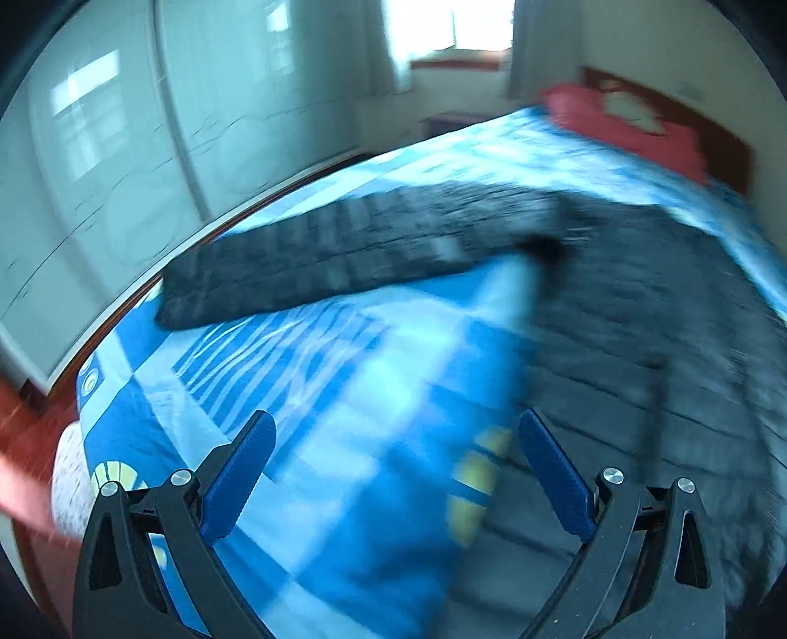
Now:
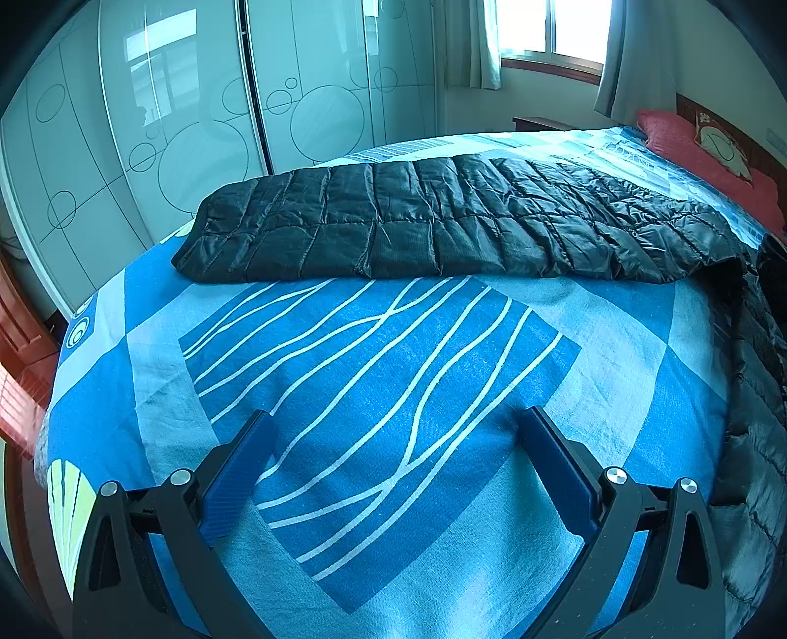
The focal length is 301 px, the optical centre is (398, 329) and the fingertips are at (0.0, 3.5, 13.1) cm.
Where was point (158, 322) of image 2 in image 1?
[154, 360]
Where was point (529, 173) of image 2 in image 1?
[386, 204]
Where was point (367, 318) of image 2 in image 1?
[276, 334]
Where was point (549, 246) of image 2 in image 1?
[387, 265]
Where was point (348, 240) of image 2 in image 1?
[260, 288]
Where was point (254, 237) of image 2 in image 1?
[204, 294]
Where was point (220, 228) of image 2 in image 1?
[181, 291]
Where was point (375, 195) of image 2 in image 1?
[273, 252]
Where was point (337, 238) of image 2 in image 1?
[254, 288]
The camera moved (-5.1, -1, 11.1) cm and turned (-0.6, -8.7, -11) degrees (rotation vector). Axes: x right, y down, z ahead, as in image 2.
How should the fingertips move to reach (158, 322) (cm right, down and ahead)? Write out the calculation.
Same point in image 1: (154, 360)
Lens distortion: too large to triangulate
Depth by eye ≈ 15.0 cm
Right of the camera ≈ -15.7 cm
Down from the camera ≈ -0.4 cm
From the fingertips = (right, down, depth) − fingertips = (-15.7, -0.4, 15.0) − (0.0, 3.5, 13.1) = (-15.7, -3.9, 1.9) cm
If I closed now, would that point be between the fingertips? no
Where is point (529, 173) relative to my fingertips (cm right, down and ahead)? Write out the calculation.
Same point in image 1: (386, 204)
Lens distortion: too large to triangulate
Depth by eye ≈ 23.3 cm
Right of the camera ≈ 12.2 cm
Down from the camera ≈ -14.5 cm
From the fingertips = (right, down, depth) − fingertips = (12.2, -14.5, 23.3) − (0.0, 3.5, 13.1) = (12.2, -18.0, 10.2) cm
If I closed now, would that point be between the fingertips? no
